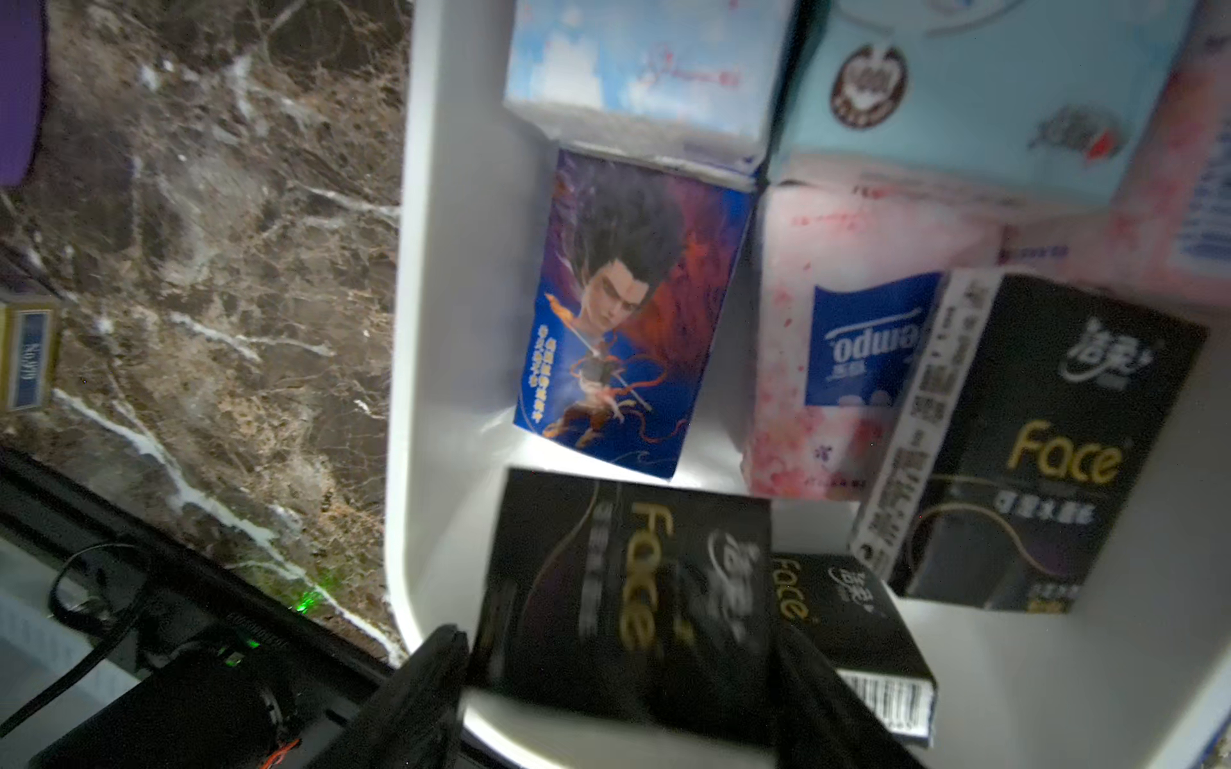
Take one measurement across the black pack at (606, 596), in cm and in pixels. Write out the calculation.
Real size ≈ 5.3 cm
Endpoints: (486, 574), (770, 626)
Apparent size = √((770 − 486)² + (626 − 574)²) = 289 px
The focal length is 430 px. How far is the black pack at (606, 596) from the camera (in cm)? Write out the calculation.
Depth = focal length × real size ÷ apparent size = 430 × 5.3 ÷ 289 = 7.9 cm
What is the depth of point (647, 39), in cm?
7.2
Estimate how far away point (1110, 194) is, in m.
0.064
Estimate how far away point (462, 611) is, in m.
0.113
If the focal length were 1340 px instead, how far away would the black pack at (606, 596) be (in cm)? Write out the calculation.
Depth = focal length × real size ÷ apparent size = 1340 × 5.3 ÷ 289 = 24.6 cm
